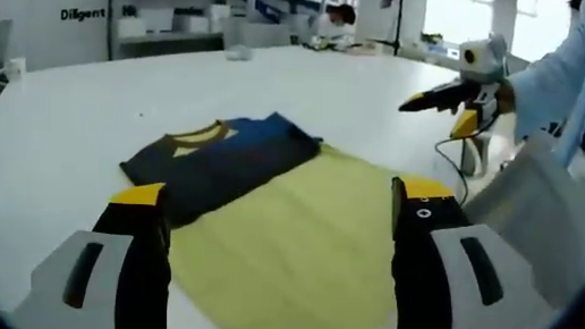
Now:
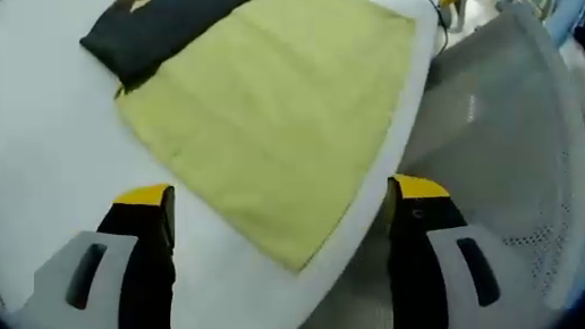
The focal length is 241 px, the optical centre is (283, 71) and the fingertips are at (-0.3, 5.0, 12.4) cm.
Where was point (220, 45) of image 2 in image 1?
[257, 211]
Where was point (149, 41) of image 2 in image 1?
[188, 193]
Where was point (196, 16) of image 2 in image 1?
[237, 180]
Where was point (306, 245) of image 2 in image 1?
out of view
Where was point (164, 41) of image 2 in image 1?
[204, 197]
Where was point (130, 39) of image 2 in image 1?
[172, 184]
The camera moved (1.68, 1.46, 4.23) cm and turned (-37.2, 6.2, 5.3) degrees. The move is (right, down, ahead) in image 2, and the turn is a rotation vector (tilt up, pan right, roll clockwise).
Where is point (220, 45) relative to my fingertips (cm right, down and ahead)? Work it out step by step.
In image 1: (257, 211)
Lens distortion: too large to triangulate
Depth by eye ≈ 27.7 cm
Right of the camera ≈ -7.4 cm
Down from the camera ≈ -3.1 cm
From the fingertips = (right, down, depth) - fingertips = (-7.4, -3.1, 27.7) - (-0.3, 5.0, 12.4) = (-7.1, -8.1, 15.3) cm
Between the fingers? no
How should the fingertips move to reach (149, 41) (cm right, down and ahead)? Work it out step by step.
In image 1: (188, 193)
Lens distortion: too large to triangulate
Depth by eye ≈ 26.2 cm
Right of the camera ≈ -16.5 cm
Down from the camera ≈ -3.8 cm
From the fingertips = (right, down, depth) - fingertips = (-16.5, -3.8, 26.2) - (-0.3, 5.0, 12.4) = (-16.2, -8.8, 13.8) cm
Between the fingers? no
